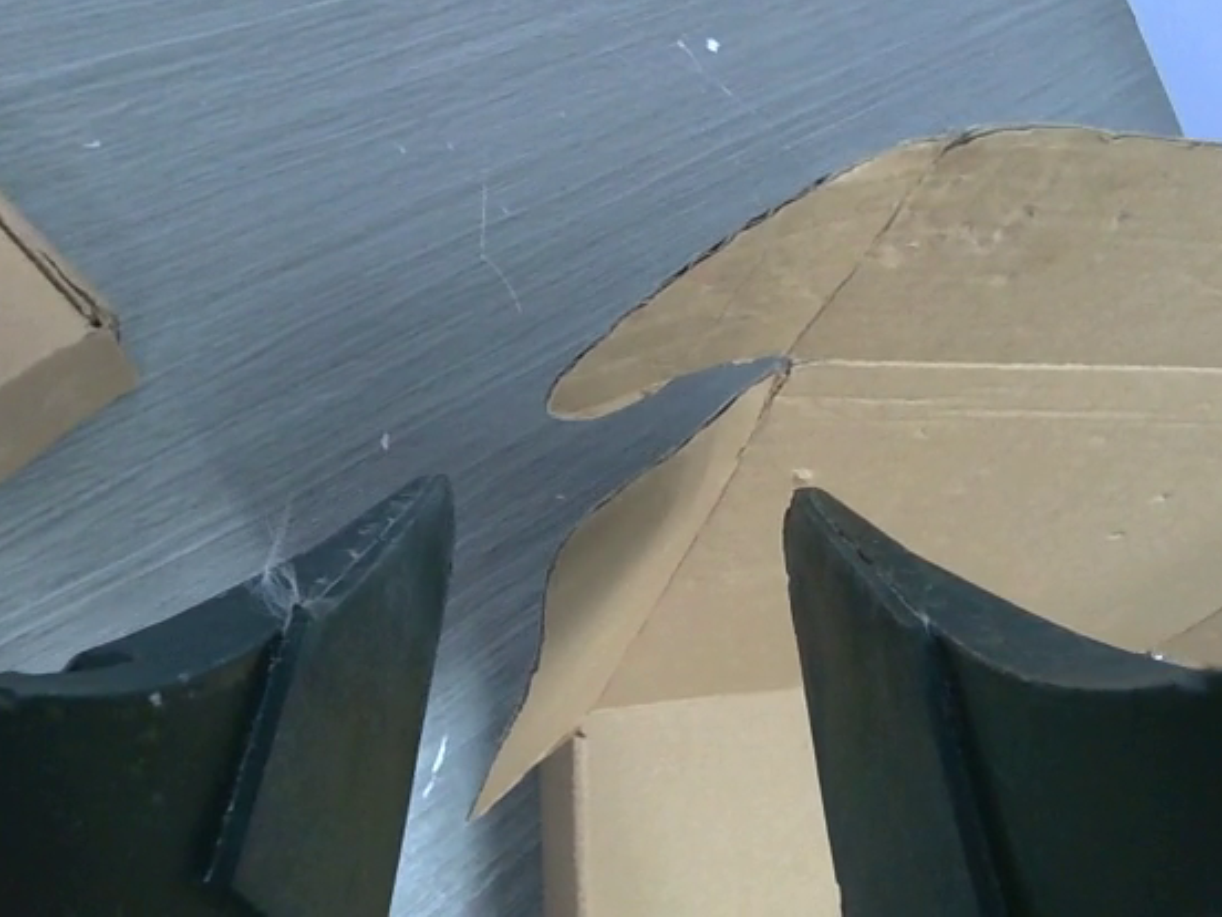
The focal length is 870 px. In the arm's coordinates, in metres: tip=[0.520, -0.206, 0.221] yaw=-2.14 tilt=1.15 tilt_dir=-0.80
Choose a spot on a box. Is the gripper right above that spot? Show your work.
Box: pixel (18, 357)
Where the gripper would land: (363, 531)
Offset right in the image ≈ -0.106 m
Offset up in the image ≈ 0.040 m
Image right, in the arm's axes = (cos(yaw), sin(yaw)) = (cos(-2.14), sin(-2.14)) = (-0.539, -0.842)
Image up, in the arm's axes = (-sin(yaw), cos(yaw)) = (0.842, -0.539)
Move = offset right * image right + offset up * image up = -0.106 * (-0.539, -0.842) + 0.040 * (0.842, -0.539) = (0.091, 0.068) m
New position = tip + move = (0.520, -0.206) + (0.091, 0.068) = (0.611, -0.138) m
Length of the move = sqrt(0.091^2 + 0.068^2) = 0.114 m
Lined up (within 0.02 m)? 0.114 >= 0.02, so no
